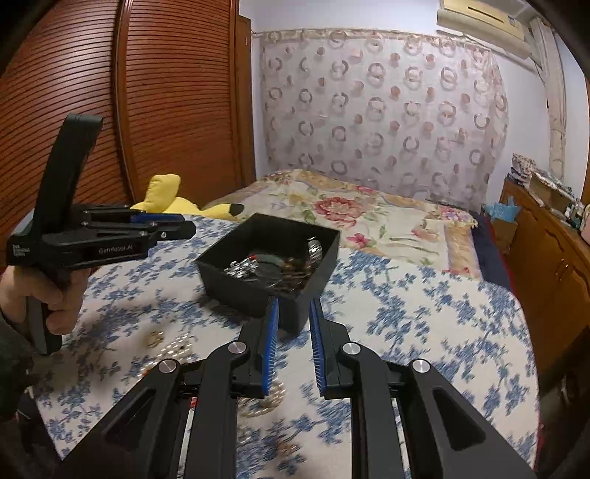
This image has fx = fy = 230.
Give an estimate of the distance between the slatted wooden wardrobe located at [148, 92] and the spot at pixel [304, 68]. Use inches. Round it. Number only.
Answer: 62
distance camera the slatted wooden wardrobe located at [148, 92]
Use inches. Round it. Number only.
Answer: 24
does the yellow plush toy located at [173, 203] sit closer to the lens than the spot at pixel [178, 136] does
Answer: Yep.
